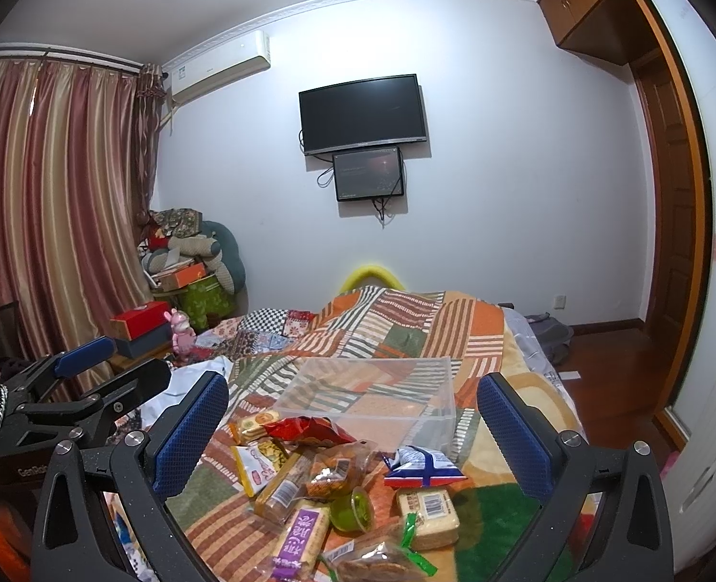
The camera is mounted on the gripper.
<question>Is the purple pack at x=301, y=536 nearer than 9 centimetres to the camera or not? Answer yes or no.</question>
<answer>no</answer>
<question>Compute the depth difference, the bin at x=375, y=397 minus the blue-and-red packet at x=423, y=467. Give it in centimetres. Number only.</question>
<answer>23.1</answer>
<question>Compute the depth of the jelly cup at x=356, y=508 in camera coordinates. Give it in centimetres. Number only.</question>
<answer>24.4</answer>
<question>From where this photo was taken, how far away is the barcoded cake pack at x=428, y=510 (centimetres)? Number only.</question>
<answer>23.2</answer>
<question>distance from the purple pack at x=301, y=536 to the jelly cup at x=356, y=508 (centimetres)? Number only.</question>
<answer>6.6</answer>
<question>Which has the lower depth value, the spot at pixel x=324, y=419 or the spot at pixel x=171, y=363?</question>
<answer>spot at pixel x=324, y=419</answer>
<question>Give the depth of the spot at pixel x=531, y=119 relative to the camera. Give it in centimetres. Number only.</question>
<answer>134.2</answer>
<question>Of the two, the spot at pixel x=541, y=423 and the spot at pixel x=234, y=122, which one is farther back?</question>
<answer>spot at pixel x=234, y=122</answer>
